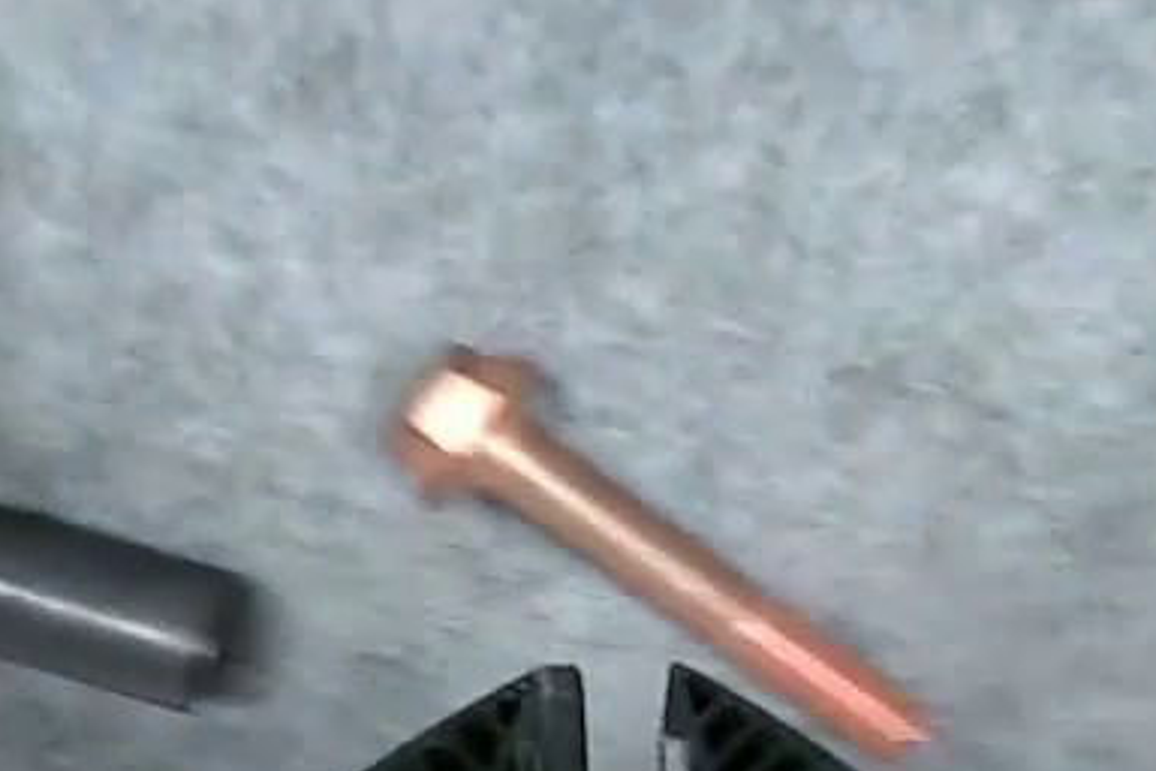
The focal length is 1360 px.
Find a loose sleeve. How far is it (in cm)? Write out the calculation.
Pixel: (82, 606)
Edge pixels: (73, 682), (117, 537)
Size in the image = sqrt((117 - 73)^2 + (682 - 537)^2) = 152 px
Actual size ≈ 1.7 cm
Distance = focal length * actual size / size in the image = 1360 * 1.7 / 152 = 15.2 cm
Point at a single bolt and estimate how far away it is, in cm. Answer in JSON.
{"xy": [651, 555], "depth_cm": 15.3}
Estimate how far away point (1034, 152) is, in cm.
13.6
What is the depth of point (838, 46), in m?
0.135
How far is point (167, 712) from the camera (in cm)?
17.9
